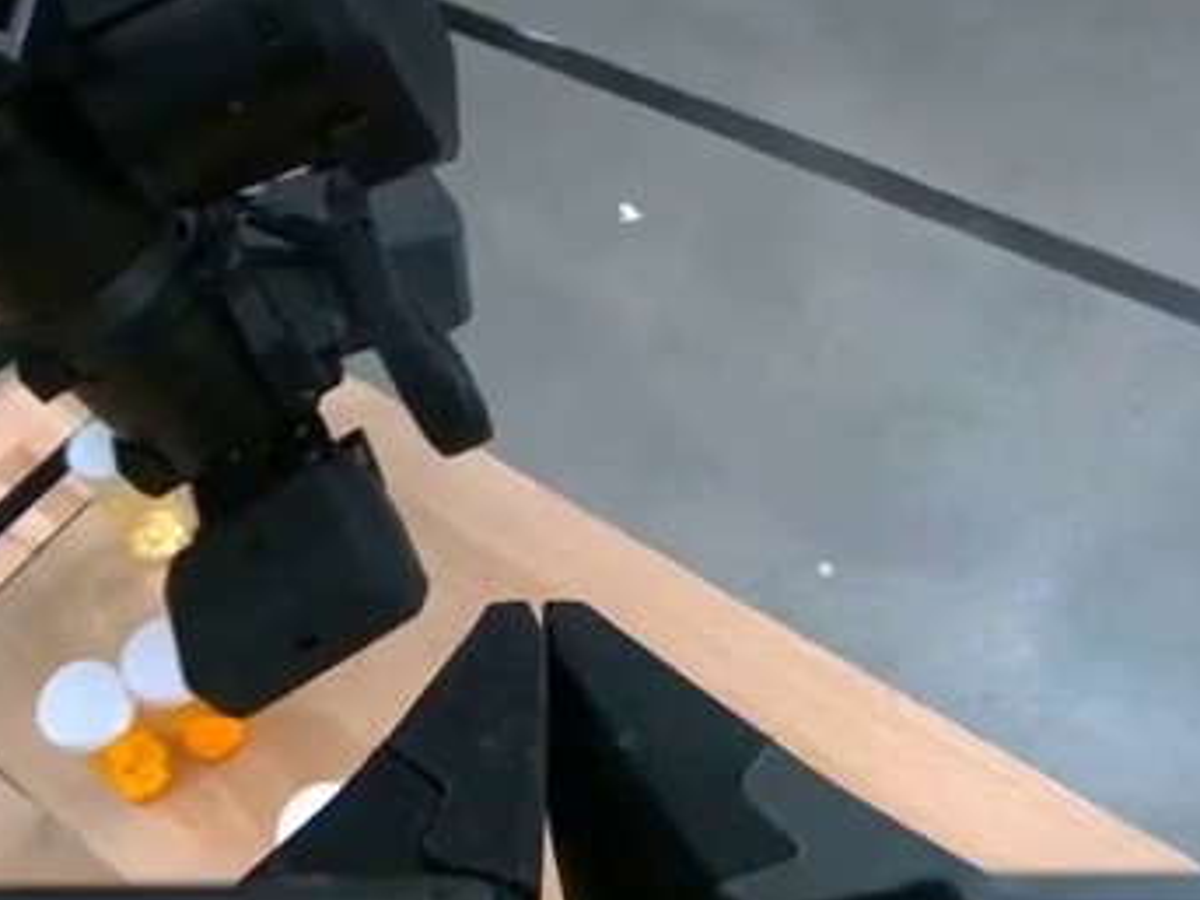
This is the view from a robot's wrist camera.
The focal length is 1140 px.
1. How wide must the gripper open to fit around the white cap located at (85, 709)? Tell me briefly.
Something like 0.026 m.
2. Give me the range from the camera to the white cap located at (85, 709). Tell me briefly.
Somewhere near 0.325 m.
